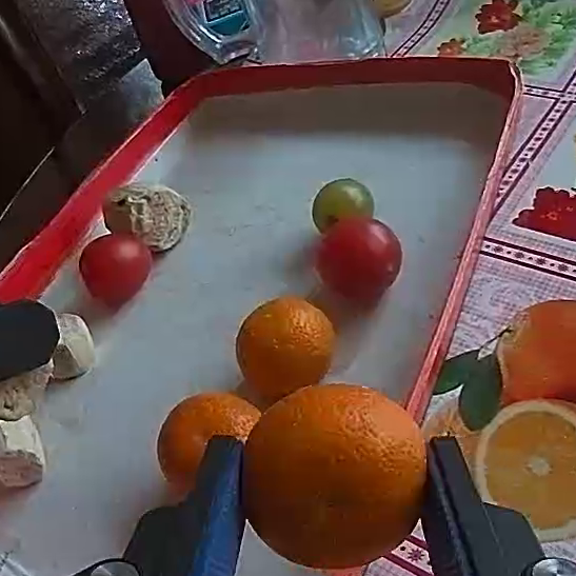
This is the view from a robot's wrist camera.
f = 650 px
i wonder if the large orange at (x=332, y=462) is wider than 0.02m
Yep.
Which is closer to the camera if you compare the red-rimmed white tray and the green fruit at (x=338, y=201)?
The green fruit is nearer the lens.
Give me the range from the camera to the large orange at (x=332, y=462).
Around 0.105m.
